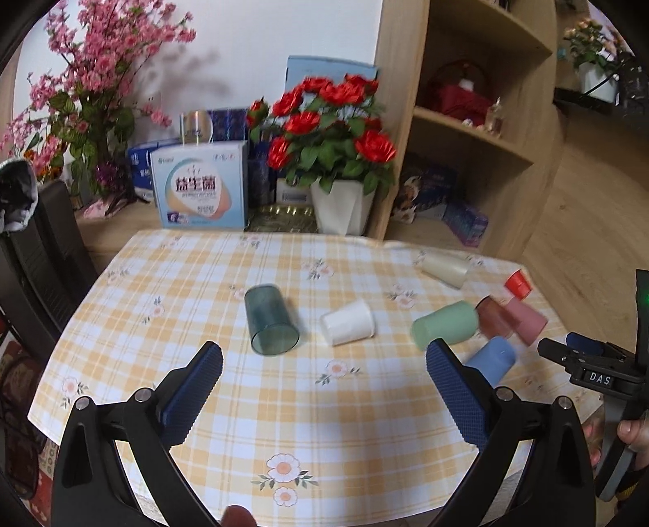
At what distance from the camera does the point at (439, 91) appear?
=> approx. 58.3 cm
How far back from the lens is the teal cup near (270, 321)? If something is missing from the image, reply 'N/A'.
=> approx. 31.9 cm
What's the z-distance of the blue-white box near (202, 185) from the camera? If something is missing from the image, reply 'N/A'.
=> approx. 59.0 cm
